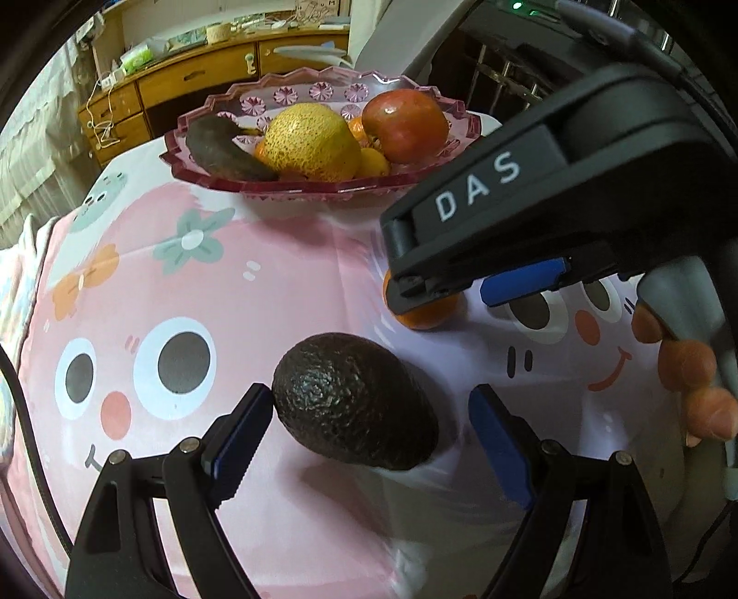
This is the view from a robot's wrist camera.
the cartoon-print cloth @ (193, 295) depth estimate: 173 mm
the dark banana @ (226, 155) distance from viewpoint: 148 mm
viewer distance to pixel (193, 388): 144 mm
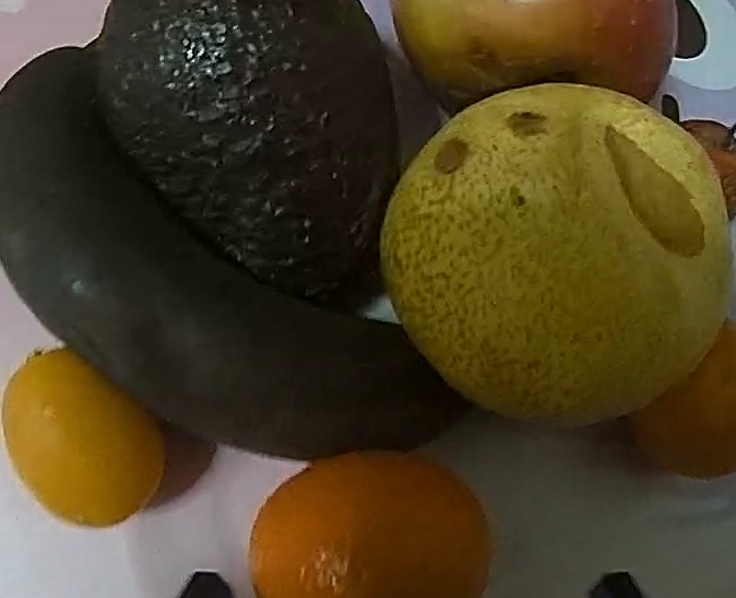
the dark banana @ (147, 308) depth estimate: 113 mm
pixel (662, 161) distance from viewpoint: 117 mm
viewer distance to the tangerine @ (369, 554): 105 mm
